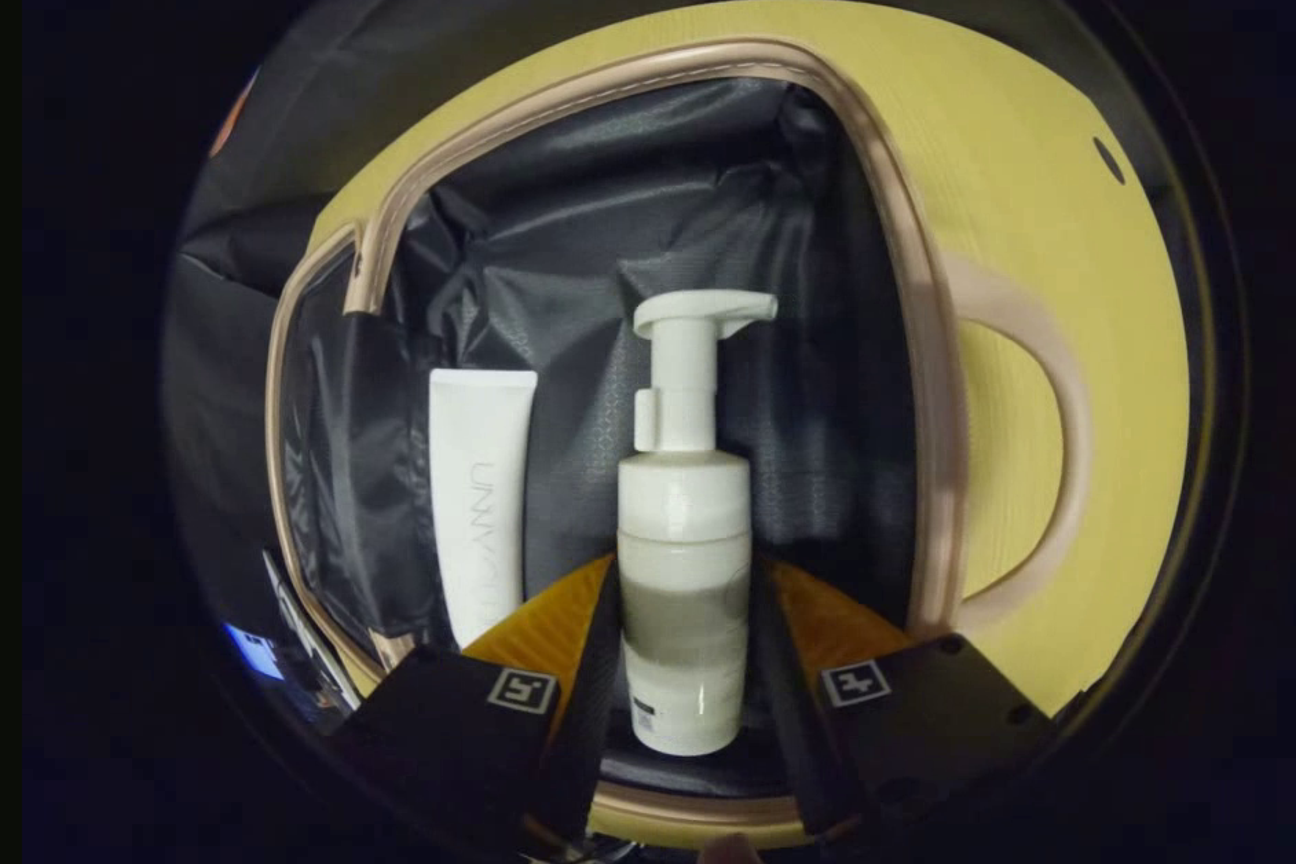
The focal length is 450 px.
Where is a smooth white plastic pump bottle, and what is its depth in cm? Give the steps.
Position in the image: (685, 480)
Opposite edges: (618, 515), (750, 526)
Apparent size = sqrt((750 - 618)**2 + (526 - 515)**2) = 132 px
Physical size ~ 3.6 cm
Depth = focal length * physical size / apparent size = 450 * 3.6 / 132 = 12.3 cm
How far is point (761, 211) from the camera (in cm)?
18.0
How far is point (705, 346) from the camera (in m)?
0.128
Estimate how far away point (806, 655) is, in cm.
8.1
